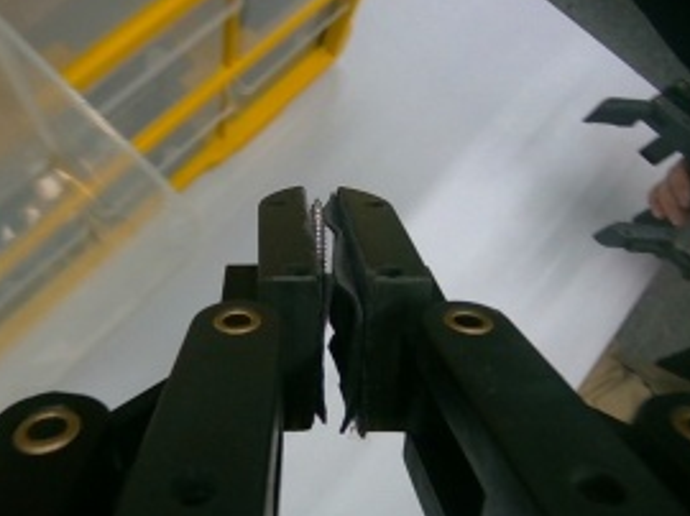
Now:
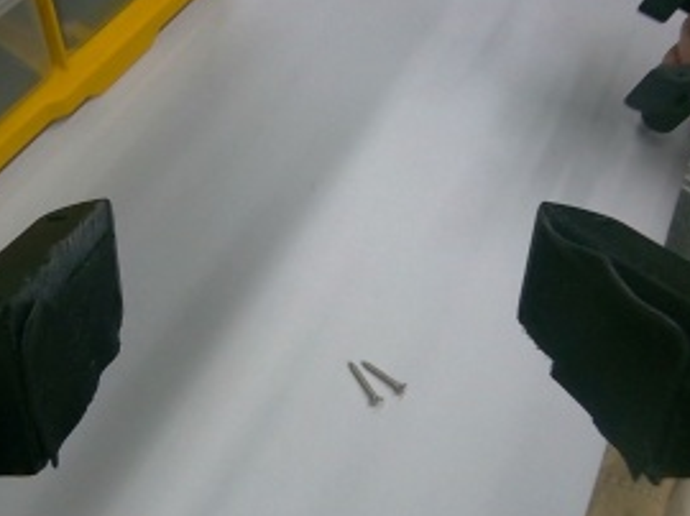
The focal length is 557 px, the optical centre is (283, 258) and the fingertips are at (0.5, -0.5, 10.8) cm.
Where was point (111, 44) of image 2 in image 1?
[255, 119]
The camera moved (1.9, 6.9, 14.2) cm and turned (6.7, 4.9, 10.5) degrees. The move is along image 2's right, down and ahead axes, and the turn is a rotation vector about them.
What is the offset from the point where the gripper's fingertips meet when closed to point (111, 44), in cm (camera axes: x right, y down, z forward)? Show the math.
In image 1: (255, 119)
Lens distortion: small
Without the rotation = (255, 119) rotated by (-6.7, -4.9, -10.5) degrees = (189, 197)
Shift in y = 197 - 44 = 153 px
Pixels from centre = 197 - 258 = -61 px
Depth = (focal length × move down - pixels from centre × move ahead) / shift = (557 × 6.9 - (-61) × 14.2) / 153 = (3843.3 - (-866.2)) / 153 = 4709.5 / 153 = 30.8 cm
Right of the camera = (x - centre x) × depth / focal length = (111 - 283) × 30.8 / 557 = -9.5 cm
Down from the camera = (y - centre y) × depth / focal length = (44 - 258) × 30.8 / 557 = -11.8 cm
From the fingertips = (right, down, depth) - fingertips = (-9.5, -11.8, 30.8) - (0.5, -0.5, 10.8) = (-10.0, -11.3, 20.0) cm
Would the fingertips close on that exact spot? no
